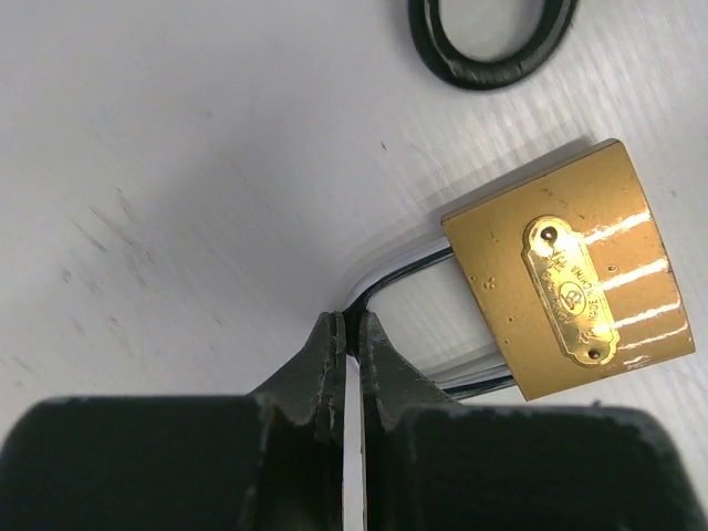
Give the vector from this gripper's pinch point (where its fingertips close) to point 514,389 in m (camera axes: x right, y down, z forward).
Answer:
(0.056, 0.024, 0.002)

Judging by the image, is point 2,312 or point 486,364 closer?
point 486,364

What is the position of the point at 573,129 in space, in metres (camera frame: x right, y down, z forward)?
(0.062, -0.040, 0.122)

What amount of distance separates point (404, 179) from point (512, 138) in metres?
0.03

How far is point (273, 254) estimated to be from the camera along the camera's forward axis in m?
0.15

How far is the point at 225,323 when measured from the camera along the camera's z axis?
0.16 meters

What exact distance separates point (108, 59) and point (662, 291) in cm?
17.6

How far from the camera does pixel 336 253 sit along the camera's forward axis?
0.474ft

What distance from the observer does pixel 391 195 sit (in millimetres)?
135

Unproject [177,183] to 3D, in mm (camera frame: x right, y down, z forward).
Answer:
(-59, -29, 143)

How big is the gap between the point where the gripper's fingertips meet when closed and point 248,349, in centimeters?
4.3

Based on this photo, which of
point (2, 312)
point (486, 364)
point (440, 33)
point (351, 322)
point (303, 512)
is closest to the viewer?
point (303, 512)

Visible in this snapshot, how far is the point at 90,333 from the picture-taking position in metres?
0.17

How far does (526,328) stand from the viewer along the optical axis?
0.13 metres

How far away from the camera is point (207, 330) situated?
16.1cm

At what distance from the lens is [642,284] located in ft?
0.39

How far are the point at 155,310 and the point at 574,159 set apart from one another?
0.15 m

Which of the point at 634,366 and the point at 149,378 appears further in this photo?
the point at 149,378

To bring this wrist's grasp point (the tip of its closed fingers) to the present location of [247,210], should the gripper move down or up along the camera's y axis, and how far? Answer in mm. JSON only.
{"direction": "up", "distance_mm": 38}

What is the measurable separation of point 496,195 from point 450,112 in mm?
28

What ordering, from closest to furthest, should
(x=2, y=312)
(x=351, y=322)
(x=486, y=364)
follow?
(x=351, y=322) → (x=486, y=364) → (x=2, y=312)

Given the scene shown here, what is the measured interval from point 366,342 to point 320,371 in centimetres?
2.3

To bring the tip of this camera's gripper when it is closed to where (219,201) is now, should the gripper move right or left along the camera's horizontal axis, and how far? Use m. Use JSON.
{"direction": "left", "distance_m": 0.045}

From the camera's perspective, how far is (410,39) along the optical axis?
0.12 meters

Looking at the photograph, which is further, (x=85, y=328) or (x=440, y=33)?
(x=85, y=328)

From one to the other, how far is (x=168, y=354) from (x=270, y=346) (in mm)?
42

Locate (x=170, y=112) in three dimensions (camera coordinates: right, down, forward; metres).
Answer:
(-0.058, -0.049, 0.135)
